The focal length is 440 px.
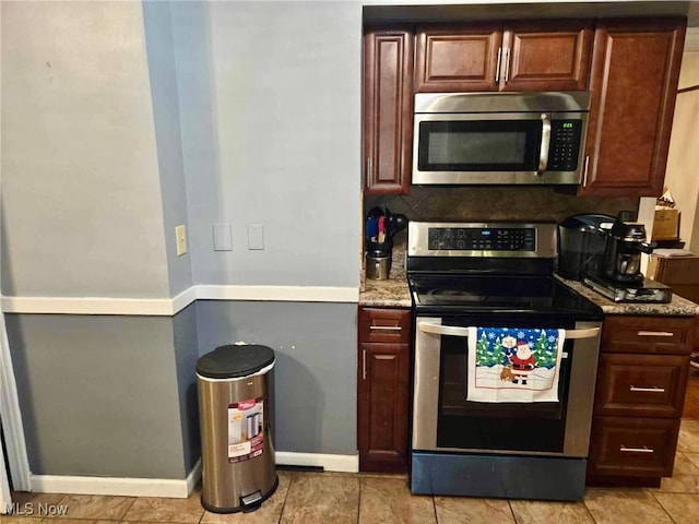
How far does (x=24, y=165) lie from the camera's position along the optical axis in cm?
168

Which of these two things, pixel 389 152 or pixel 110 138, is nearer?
pixel 110 138

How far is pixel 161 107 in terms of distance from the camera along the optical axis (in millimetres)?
1685

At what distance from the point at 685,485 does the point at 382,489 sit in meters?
1.39

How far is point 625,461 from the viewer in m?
1.95

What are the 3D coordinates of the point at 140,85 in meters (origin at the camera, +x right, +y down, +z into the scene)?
(-0.75, -0.63, 1.60)

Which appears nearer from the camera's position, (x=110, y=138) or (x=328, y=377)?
(x=110, y=138)

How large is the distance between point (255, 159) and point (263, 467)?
4.32ft

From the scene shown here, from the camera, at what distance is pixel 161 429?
191 centimetres

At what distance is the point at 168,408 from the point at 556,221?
209cm

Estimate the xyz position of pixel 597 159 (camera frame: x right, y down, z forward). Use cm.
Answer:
(112, -46, 200)

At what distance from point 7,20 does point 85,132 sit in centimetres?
46

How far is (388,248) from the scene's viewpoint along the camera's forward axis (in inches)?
87.7

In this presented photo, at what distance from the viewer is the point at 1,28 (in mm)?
1594

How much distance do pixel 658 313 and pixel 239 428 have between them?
5.79 feet

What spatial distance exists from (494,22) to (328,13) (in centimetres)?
73

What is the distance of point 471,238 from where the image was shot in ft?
7.59

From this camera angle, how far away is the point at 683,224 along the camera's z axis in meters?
3.99

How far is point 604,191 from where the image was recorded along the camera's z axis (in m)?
2.04

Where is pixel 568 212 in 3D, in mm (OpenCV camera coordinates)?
(1160, -263, 2357)
